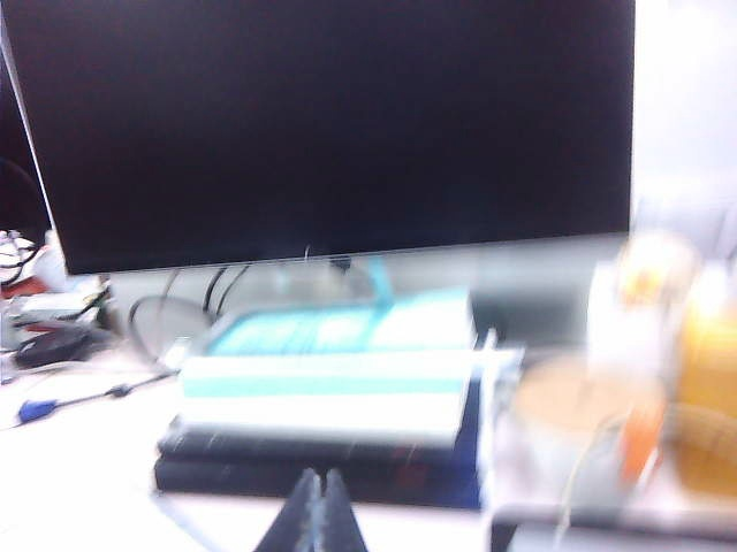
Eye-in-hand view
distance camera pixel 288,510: 8.4 cm.
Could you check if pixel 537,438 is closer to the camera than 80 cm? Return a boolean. True
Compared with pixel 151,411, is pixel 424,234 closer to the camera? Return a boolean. True
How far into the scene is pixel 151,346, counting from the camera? 76.7 cm.
